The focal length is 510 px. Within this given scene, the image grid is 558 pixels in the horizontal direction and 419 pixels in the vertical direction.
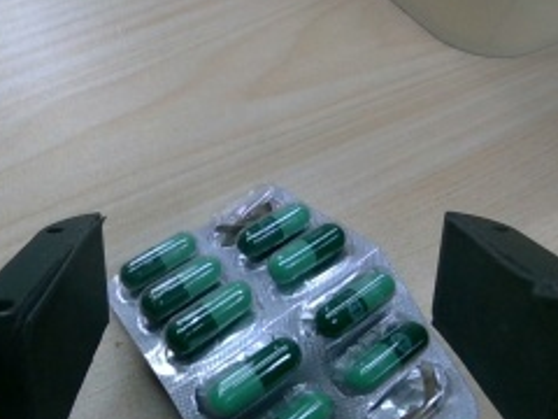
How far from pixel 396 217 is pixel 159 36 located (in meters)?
0.107

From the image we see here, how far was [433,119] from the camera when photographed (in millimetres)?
169

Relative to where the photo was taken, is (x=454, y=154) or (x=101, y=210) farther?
(x=454, y=154)

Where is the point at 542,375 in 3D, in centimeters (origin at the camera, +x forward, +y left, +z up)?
(7.4, -3.7, -2.3)

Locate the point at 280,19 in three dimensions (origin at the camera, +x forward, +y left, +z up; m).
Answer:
(0.191, 0.000, 0.072)

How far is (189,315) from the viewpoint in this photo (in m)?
0.108

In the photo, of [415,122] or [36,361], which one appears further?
[415,122]

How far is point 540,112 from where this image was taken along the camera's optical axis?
175mm

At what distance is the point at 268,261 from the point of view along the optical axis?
4.64 inches

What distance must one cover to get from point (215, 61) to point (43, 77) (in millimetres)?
60

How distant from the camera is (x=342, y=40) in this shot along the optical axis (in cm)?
18.8

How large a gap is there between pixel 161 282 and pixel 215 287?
13 millimetres

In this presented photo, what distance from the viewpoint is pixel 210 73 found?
173 millimetres

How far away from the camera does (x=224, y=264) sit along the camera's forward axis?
12.4cm

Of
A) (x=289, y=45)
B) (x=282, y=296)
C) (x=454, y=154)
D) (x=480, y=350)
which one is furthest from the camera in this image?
(x=289, y=45)

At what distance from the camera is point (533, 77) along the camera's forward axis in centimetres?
18.4

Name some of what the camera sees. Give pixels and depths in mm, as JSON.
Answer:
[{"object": "blister pack", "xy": [289, 336], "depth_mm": 109}]

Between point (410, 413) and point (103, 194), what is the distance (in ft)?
0.321
